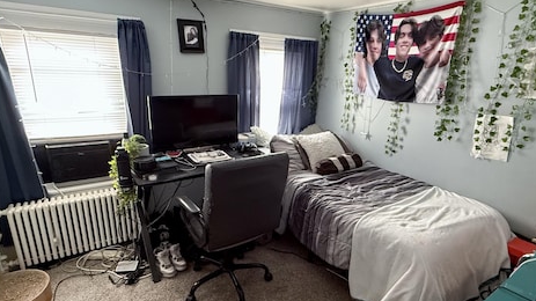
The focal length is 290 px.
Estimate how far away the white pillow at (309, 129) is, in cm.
369.9
